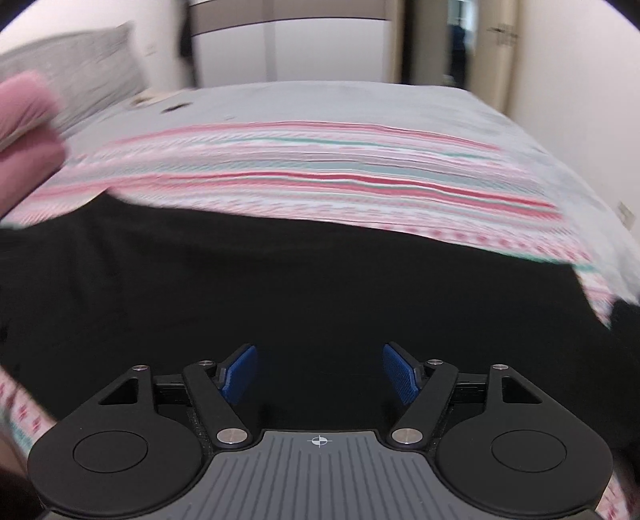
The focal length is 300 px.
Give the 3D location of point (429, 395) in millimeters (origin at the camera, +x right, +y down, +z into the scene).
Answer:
(28, 31, 72)

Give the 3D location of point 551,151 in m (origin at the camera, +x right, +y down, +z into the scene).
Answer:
(1.369, -0.769, 1.279)

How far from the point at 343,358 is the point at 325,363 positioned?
1.2cm

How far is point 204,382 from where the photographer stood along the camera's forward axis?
0.079 metres

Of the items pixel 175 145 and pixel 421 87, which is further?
pixel 421 87

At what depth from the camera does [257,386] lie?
0.180 metres

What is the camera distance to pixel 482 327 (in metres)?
0.209

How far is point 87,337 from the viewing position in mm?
195

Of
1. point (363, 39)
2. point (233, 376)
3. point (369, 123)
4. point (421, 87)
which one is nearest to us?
point (233, 376)

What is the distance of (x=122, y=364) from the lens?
0.599ft

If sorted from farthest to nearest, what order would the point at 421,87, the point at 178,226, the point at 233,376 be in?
the point at 421,87 > the point at 178,226 > the point at 233,376

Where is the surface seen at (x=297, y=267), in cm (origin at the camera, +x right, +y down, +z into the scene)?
(-2.2, -1.1, 25.9)

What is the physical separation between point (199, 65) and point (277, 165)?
7.678 feet

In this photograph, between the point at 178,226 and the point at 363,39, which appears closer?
the point at 178,226

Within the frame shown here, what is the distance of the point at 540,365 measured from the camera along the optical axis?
0.585 ft

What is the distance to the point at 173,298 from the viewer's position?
232 millimetres

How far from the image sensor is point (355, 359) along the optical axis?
0.194 metres

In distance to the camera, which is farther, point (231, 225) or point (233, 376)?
point (231, 225)

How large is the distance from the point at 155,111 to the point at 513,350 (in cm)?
143.2

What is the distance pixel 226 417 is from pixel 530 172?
639mm

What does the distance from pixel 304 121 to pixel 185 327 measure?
0.605 metres

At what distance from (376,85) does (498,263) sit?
126.3 centimetres

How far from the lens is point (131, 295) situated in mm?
233
